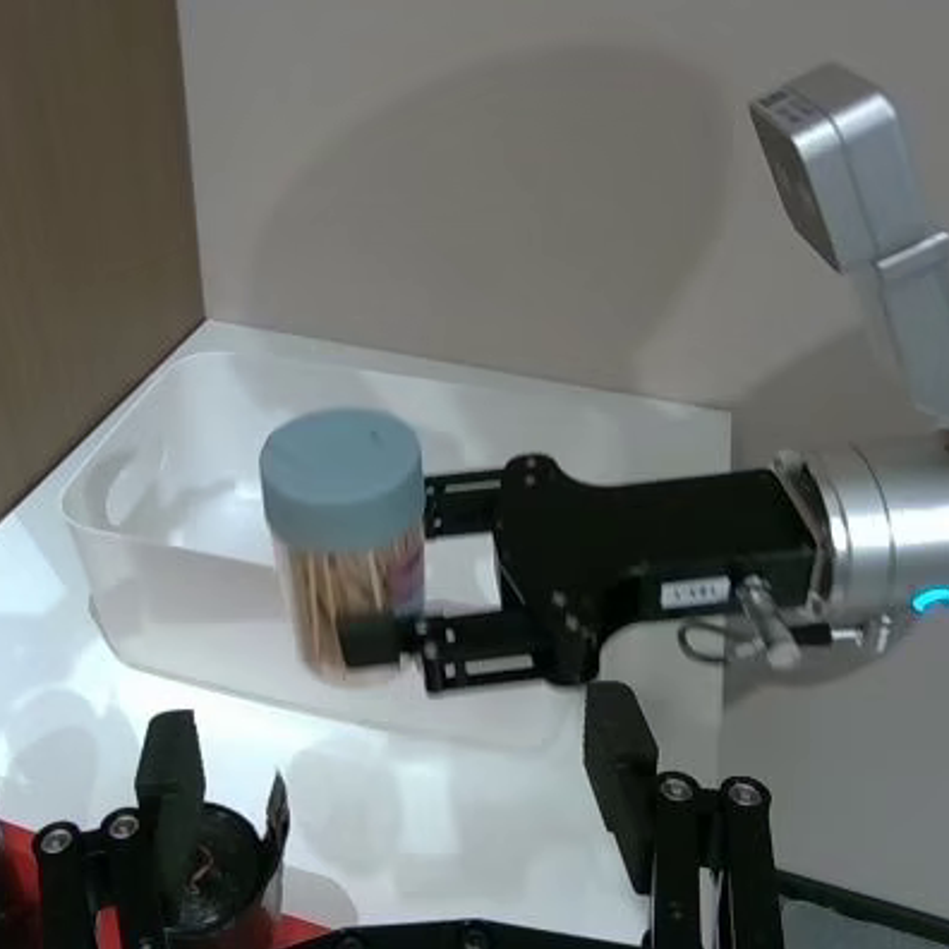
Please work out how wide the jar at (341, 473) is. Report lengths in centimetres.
approx. 4.6 centimeters
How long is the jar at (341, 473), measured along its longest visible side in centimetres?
approx. 8.7 centimeters
